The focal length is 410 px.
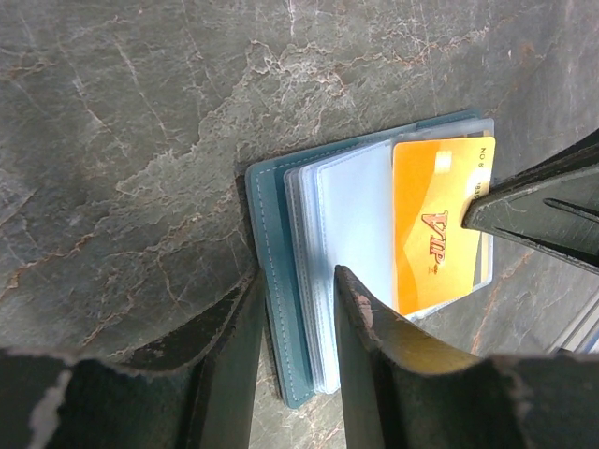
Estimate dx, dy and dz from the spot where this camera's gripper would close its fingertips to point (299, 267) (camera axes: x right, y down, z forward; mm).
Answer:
(1, -3, 4)

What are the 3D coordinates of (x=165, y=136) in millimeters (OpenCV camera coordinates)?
(-41, -27, 123)

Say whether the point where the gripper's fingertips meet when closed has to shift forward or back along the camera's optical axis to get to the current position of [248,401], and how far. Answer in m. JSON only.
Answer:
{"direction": "back", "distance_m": 0.040}

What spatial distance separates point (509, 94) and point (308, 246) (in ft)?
0.624

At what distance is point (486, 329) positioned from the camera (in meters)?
0.285

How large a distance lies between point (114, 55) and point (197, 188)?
0.045 meters

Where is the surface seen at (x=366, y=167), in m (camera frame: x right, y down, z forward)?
(0.027, -0.023, 0.164)

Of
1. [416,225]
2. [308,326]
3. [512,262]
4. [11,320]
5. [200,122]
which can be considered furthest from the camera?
[512,262]

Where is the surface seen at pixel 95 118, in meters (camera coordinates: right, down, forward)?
(-0.056, -0.029, 0.111)

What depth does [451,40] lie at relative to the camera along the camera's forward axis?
207 millimetres

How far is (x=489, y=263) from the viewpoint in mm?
230

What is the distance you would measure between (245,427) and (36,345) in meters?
0.062

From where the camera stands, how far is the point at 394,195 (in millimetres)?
178

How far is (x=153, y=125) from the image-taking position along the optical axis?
0.121 m

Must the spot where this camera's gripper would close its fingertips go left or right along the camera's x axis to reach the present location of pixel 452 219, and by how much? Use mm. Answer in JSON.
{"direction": "right", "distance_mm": 76}

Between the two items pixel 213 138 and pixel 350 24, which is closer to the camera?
pixel 213 138

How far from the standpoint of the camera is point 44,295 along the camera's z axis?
10.9cm

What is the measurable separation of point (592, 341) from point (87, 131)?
0.557 m

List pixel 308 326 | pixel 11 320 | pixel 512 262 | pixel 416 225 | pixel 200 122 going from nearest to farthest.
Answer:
1. pixel 11 320
2. pixel 200 122
3. pixel 308 326
4. pixel 416 225
5. pixel 512 262

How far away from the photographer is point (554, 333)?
380 mm

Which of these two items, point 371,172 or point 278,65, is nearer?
point 278,65

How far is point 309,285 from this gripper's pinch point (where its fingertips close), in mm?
8

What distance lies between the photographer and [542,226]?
0.641 ft

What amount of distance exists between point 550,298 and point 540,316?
0.022m

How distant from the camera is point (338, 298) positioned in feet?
0.408

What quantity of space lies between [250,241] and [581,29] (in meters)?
0.331

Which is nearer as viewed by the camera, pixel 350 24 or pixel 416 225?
pixel 350 24
